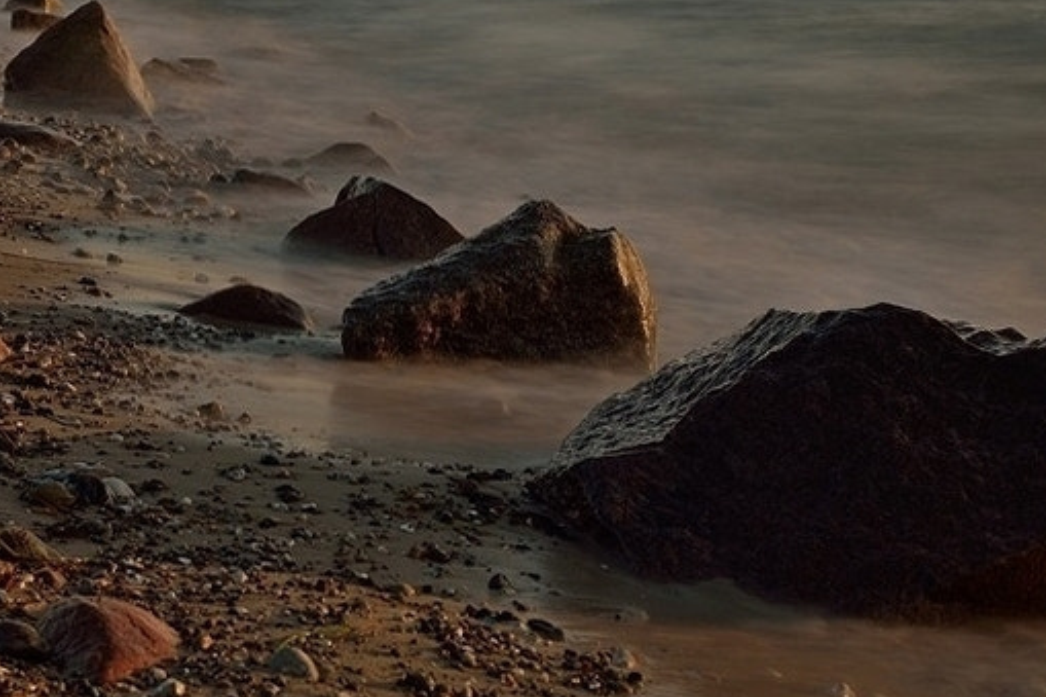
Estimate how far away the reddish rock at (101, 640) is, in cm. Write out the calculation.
Edges: (43, 615), (175, 659)
Real size ≈ 26.8 cm
Size in pixels = √((175 - 43)² + (659 - 615)²) = 139 px
Focal length ≈ 1900 px
Distance = focal length × real size / size in pixels = 1900 × 26.8 / 139 = 366.3 cm
